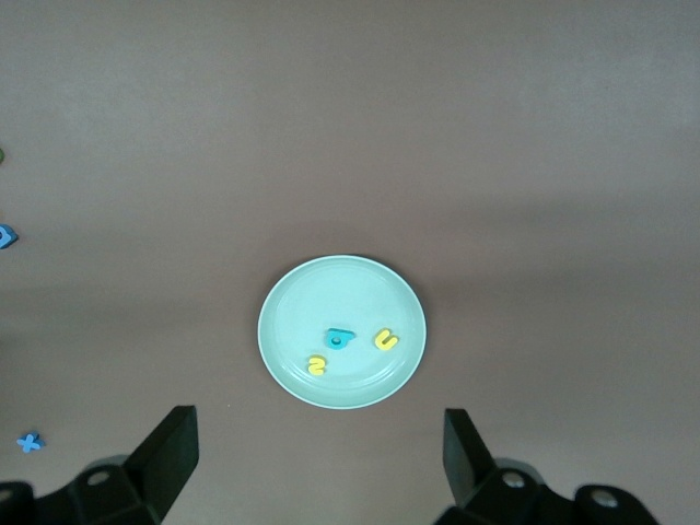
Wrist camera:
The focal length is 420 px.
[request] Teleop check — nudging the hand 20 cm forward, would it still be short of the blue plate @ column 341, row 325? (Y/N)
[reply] Y
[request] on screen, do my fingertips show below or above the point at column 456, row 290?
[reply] below
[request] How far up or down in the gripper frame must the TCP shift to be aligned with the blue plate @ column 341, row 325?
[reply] down 5.5 cm
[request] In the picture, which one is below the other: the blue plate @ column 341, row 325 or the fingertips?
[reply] the fingertips
